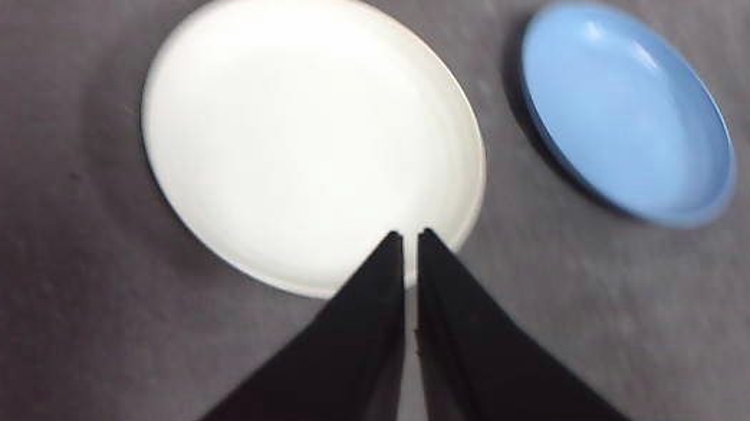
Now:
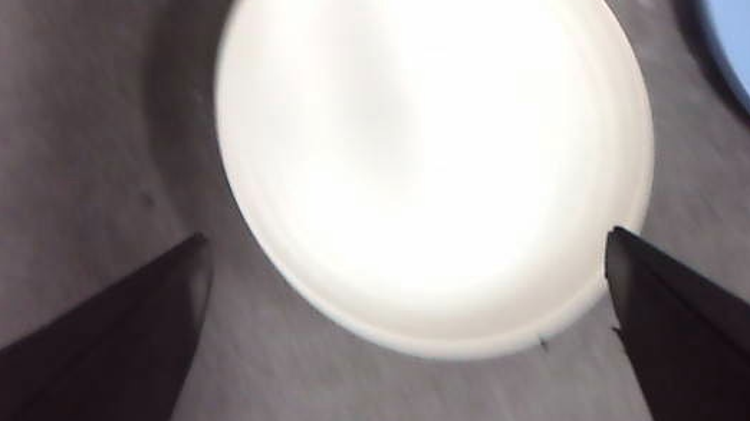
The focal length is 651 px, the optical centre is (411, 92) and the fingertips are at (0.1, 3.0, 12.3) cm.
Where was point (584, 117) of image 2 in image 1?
[435, 153]
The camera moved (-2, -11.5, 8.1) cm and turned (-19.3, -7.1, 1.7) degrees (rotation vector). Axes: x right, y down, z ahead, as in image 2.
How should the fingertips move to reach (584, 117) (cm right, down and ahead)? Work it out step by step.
Same point in image 1: (435, 153)
Lens distortion: small
Without the rotation = (435, 153) rotated by (19.3, 7.1, -1.7) degrees = (518, -73)
Shift in y = -73 − 117 = -190 px
Pixels from centre = -73 − 92 = -165 px
Depth = (focal length × move down − pixels from centre × move ahead) / shift = (651 × (-11.5) − (-165) × 8.1) / (-190) = (-7486.5 − (-1336.5)) / (-190) = -6150 / (-190) = 32.4 cm
Right of the camera = (x − centre x) × depth / focal length = (584 − 411) × 32.4 / 651 = 8.6 cm
Down from the camera = (y − centre y) × depth / focal length = (117 − 92) × 32.4 / 651 = 1.2 cm
Offset = (right, down, depth) − fingertips = (8.6, 1.2, 32.4) − (0.1, 3.0, 12.3) = (8.5, -1.8, 20.1) cm
Between the fingers? no
